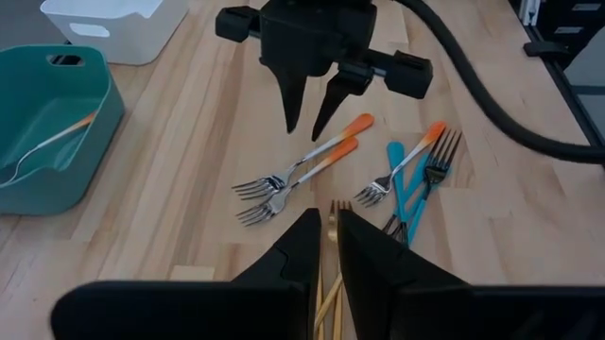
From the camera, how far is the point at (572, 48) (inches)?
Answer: 25.2in.
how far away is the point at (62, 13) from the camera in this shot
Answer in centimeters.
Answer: 41.1cm.
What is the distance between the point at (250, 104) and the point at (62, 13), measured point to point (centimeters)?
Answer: 28.1cm.
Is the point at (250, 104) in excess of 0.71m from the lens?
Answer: No.
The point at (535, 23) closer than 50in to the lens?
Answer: Yes.
